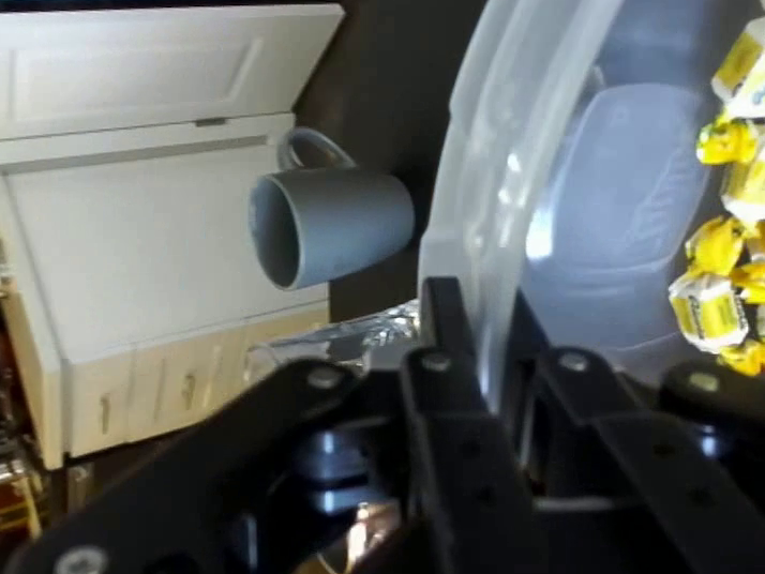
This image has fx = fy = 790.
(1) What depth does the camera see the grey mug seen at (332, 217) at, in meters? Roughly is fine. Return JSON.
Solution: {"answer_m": 0.57}
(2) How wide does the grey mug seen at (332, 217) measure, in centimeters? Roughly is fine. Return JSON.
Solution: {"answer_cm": 11}
